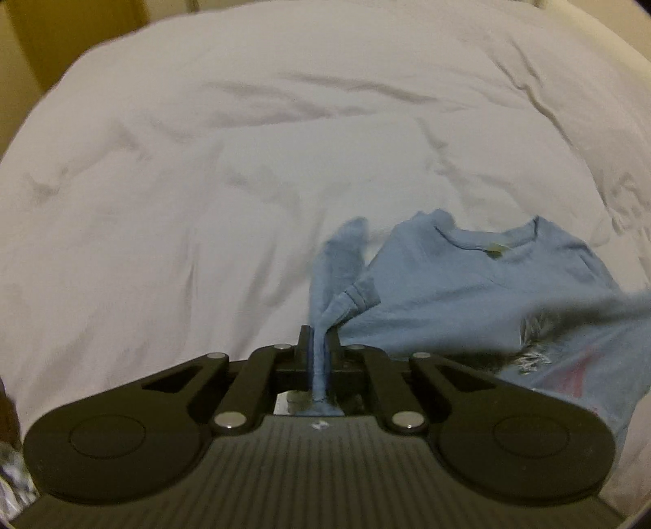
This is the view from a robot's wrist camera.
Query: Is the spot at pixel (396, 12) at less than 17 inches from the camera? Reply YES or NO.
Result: NO
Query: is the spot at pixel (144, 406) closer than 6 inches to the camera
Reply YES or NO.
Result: YES
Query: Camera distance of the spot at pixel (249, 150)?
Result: 13.5 inches
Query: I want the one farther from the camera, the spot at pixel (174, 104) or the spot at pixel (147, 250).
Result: the spot at pixel (174, 104)
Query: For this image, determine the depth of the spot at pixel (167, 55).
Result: 18.7 inches
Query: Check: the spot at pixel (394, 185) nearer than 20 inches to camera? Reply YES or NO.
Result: YES
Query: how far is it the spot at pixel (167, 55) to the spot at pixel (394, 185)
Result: 22.4 inches
